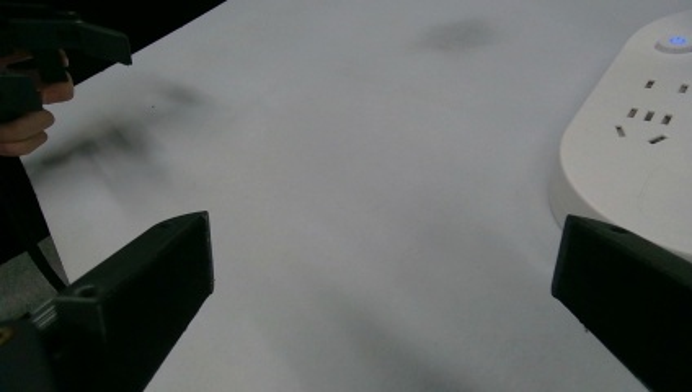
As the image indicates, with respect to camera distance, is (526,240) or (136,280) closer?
(136,280)

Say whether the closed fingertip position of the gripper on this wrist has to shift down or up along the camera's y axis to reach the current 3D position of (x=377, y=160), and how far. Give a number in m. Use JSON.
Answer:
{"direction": "up", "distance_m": 0.029}

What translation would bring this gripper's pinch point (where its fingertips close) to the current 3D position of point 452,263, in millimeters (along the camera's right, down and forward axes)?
(44, 27, 62)

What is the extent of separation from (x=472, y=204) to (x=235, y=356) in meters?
0.145

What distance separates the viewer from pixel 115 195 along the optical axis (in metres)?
0.293

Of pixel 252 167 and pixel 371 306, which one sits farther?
pixel 252 167

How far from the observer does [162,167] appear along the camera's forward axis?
29.9cm

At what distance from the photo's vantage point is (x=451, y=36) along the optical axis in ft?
1.012

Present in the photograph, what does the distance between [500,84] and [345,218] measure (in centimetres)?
14.9

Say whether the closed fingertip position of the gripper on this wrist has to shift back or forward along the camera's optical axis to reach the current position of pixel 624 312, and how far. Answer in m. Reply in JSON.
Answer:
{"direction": "back", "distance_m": 0.039}

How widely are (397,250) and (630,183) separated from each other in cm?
10.4

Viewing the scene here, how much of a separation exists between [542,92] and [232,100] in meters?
0.264

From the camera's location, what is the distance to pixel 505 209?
0.185 meters

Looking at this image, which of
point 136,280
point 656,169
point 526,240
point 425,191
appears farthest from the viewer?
point 425,191

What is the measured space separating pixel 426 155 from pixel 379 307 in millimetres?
102

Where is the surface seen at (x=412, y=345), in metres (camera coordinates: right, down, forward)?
(0.029, 0.066, 0.155)

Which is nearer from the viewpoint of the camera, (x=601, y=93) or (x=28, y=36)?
(x=601, y=93)

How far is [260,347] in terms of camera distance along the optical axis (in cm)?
17.3

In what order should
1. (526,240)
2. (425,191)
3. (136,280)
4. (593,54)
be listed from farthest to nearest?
(593,54) > (425,191) > (526,240) > (136,280)

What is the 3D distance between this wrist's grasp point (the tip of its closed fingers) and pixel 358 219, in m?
0.095

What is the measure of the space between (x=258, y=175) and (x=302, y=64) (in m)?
0.148

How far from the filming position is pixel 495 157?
0.209 metres

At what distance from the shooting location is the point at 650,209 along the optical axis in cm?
13.3

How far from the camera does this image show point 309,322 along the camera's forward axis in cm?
17.5

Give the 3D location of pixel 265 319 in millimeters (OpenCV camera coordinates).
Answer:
(-41, 64, 183)

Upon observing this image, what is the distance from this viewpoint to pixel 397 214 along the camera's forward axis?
20.2 cm

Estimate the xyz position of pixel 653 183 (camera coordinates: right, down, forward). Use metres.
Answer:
(0.122, -0.005, 0.139)
